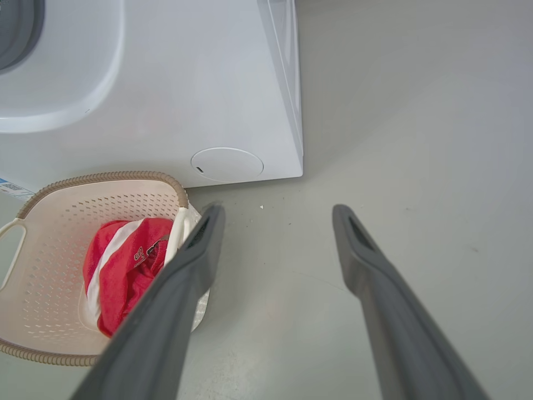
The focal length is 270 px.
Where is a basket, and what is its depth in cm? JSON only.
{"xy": [32, 326], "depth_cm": 38.6}
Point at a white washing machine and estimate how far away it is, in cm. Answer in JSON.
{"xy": [76, 88], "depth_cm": 30.9}
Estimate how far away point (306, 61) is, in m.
0.625
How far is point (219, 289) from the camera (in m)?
0.447
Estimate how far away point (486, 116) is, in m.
0.462
